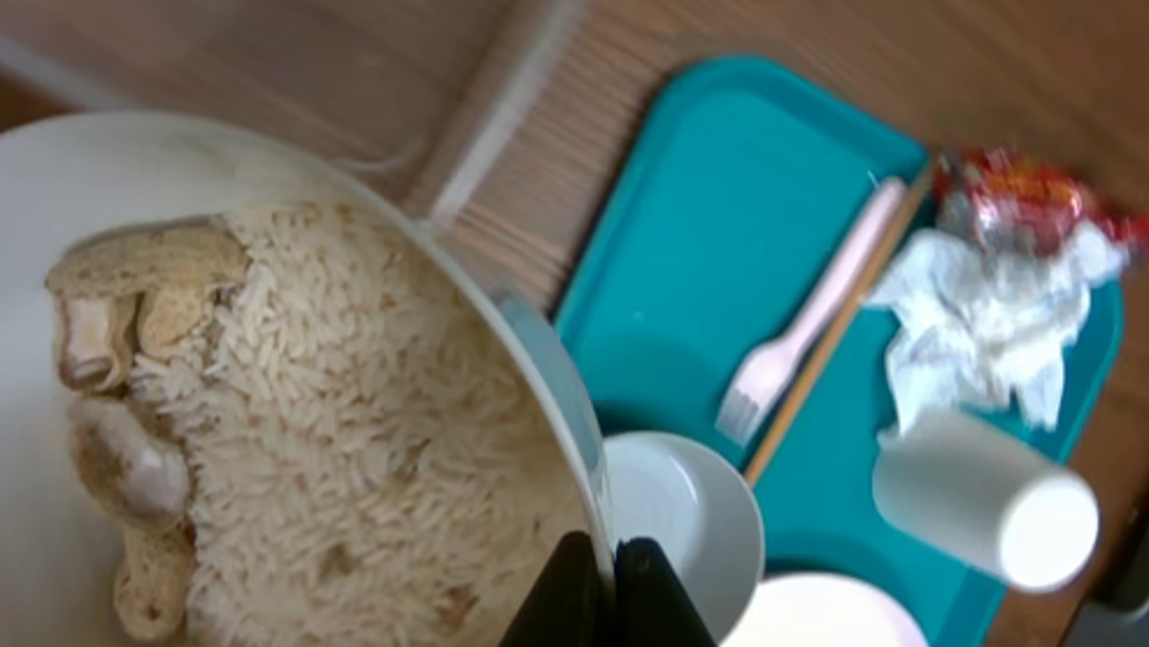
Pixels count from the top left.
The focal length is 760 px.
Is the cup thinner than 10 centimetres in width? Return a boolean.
true
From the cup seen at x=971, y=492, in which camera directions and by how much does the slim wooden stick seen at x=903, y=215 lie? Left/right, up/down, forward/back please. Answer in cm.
left 2.2, then up 13.3, then forward 2.6
